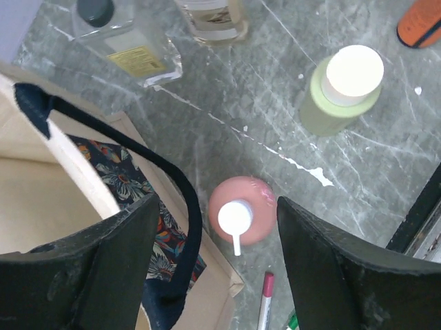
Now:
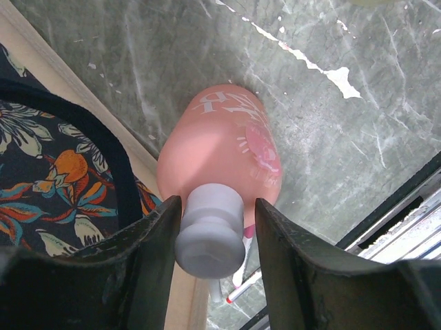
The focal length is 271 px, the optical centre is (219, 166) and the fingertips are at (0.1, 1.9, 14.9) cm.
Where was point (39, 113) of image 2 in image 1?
[142, 187]
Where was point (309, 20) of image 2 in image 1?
[294, 143]
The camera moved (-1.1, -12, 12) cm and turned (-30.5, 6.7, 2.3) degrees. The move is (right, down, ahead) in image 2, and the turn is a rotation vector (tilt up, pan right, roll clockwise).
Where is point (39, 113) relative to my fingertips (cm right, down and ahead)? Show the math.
Same point in image 1: (142, 187)
Lens distortion: small
Without the rotation = (142, 187) rotated by (30.5, -6.7, -2.3) degrees = (93, 35)
Parallax in y = 35 − 113 = -78 px
Pixels from centre = 35 − 166 = -131 px
Depth = (focal length × move down − pixels from centre × move ahead) ÷ parallax = (271 × (-12) − (-131) × 12) ÷ (-78) = (-3252 − (-1572)) ÷ (-78) = -1680 ÷ (-78) = 21.5 cm
Right of the camera ≈ -14.5 cm
Down from the camera ≈ -4.3 cm
Offset = (right, down, depth) − fingertips = (-14.5, -4.3, 21.5) − (0.1, 1.9, 14.9) = (-14.6, -6.2, 6.6) cm
Between the fingers? no
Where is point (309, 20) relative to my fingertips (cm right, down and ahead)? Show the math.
Same point in image 1: (294, 143)
Lens distortion: small
Without the rotation = (294, 143) rotated by (30.5, -6.7, -2.3) degrees = (268, -26)
Parallax in y = -26 − 20 = -46 px
Pixels from centre = -26 − 166 = -192 px
Depth = (focal length × move down − pixels from centre × move ahead) ÷ parallax = (271 × (-12) − (-192) × 12) ÷ (-46) = (-3252 − (-2304)) ÷ (-46) = -948 ÷ (-46) = 20.6 cm
Right of the camera ≈ 6.9 cm
Down from the camera ≈ -11.3 cm
Offset = (right, down, depth) − fingertips = (6.9, -11.3, 20.6) − (0.1, 1.9, 14.9) = (6.8, -13.2, 5.7) cm
Between the fingers? no
